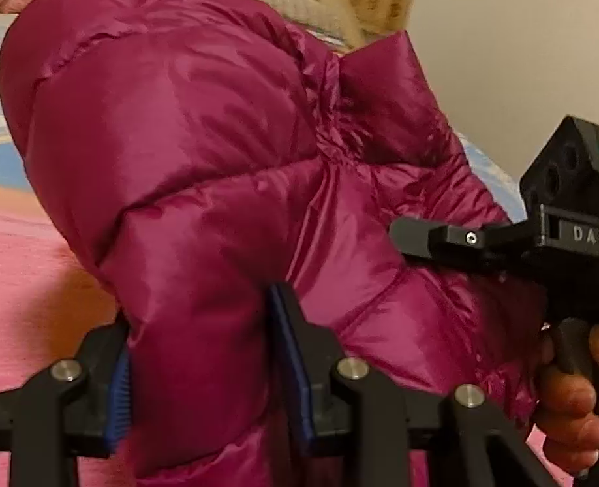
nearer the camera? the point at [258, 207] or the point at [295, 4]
The point at [258, 207].

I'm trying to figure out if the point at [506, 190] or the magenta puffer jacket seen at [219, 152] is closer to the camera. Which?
The magenta puffer jacket seen at [219, 152].

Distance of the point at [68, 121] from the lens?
9.1 centimetres.

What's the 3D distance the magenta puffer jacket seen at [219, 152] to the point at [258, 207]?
1.9 centimetres.

